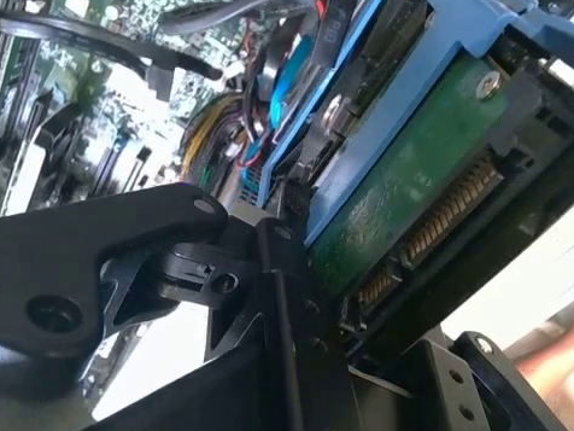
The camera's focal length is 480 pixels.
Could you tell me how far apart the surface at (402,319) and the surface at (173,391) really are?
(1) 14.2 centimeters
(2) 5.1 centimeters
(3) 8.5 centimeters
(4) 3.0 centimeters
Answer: (2) 5.1 centimeters
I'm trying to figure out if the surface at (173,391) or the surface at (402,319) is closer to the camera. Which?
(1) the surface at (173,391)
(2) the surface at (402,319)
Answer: (1) the surface at (173,391)
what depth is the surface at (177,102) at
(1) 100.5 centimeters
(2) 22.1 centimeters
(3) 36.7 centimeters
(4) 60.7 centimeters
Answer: (3) 36.7 centimeters
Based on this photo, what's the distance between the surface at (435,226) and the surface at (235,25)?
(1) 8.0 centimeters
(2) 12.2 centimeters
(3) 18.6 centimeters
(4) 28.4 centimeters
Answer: (4) 28.4 centimeters
